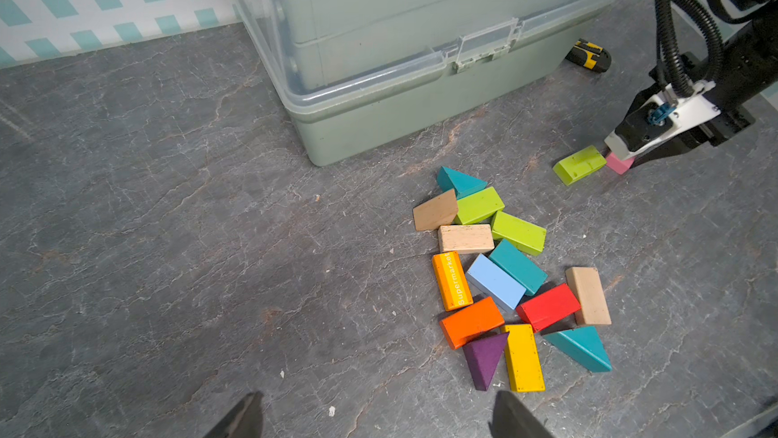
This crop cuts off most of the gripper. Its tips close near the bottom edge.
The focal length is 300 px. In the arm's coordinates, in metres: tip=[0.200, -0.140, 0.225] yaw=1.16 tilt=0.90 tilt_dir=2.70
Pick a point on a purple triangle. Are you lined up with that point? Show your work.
Purple triangle: at (484, 351)
Going straight down, the gripper lands at: (370, 399)
Offset right in the picture ≈ 0.109 m
Offset up in the picture ≈ 0.039 m
Picture right, in the arm's axes = (cos(yaw), sin(yaw)) = (cos(1.16), sin(1.16)) = (0.399, 0.917)
Picture up, in the arm's axes = (-sin(yaw), cos(yaw)) = (-0.917, 0.399)
Move = offset right × picture right + offset up × picture up = 0.109 × (0.399, 0.917) + 0.039 × (-0.917, 0.399) = (0.008, 0.116) m
Target = tip + move = (0.200, -0.140) + (0.008, 0.116) = (0.208, -0.024) m
Length of the move = √(0.008² + 0.116²) = 0.116 m
Lined up (within 0.02 m)? 0.116 ≥ 0.02, so no
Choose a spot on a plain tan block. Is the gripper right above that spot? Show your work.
Plain tan block: at (463, 239)
Going straight down, the gripper lands at: (370, 399)
Offset right in the picture ≈ 0.107 m
Offset up in the picture ≈ 0.155 m
Picture right, in the arm's axes = (cos(yaw), sin(yaw)) = (cos(1.16), sin(1.16)) = (0.399, 0.917)
Picture up, in the arm's axes = (-sin(yaw), cos(yaw)) = (-0.917, 0.399)
Move = offset right × picture right + offset up × picture up = 0.107 × (0.399, 0.917) + 0.155 × (-0.917, 0.399) = (-0.099, 0.160) m
Target = tip + move = (0.200, -0.140) + (-0.099, 0.160) = (0.101, 0.020) m
Length of the move = √((-0.099)² + 0.160²) = 0.188 m
Lined up (within 0.02 m)? 0.188 ≥ 0.02, so no
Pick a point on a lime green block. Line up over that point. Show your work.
Lime green block: at (511, 228)
Going straight down, the gripper lands at: (370, 399)
Offset right in the picture ≈ 0.165 m
Offset up in the picture ≈ 0.169 m
Picture right, in the arm's axes = (cos(yaw), sin(yaw)) = (cos(1.16), sin(1.16)) = (0.399, 0.917)
Picture up, in the arm's axes = (-sin(yaw), cos(yaw)) = (-0.917, 0.399)
Move = offset right × picture right + offset up × picture up = 0.165 × (0.399, 0.917) + 0.169 × (-0.917, 0.399) = (-0.089, 0.219) m
Target = tip + move = (0.200, -0.140) + (-0.089, 0.219) = (0.111, 0.079) m
Length of the move = √((-0.089)² + 0.219²) = 0.236 m
Lined up before moving (within 0.02 m)? 0.236 ≥ 0.02, so no
